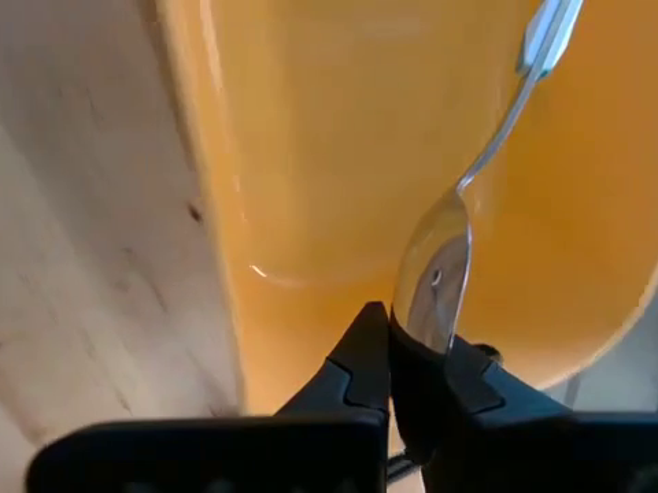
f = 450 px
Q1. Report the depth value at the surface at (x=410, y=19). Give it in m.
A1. 0.151 metres

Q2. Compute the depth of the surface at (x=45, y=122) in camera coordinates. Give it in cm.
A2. 13.2 centimetres

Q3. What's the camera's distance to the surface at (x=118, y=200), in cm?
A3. 14.9 centimetres

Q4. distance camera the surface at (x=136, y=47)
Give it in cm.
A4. 13.1 centimetres

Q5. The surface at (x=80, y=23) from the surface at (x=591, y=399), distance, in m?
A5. 2.891 metres

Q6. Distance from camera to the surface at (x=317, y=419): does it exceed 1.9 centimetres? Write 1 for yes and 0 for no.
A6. 1

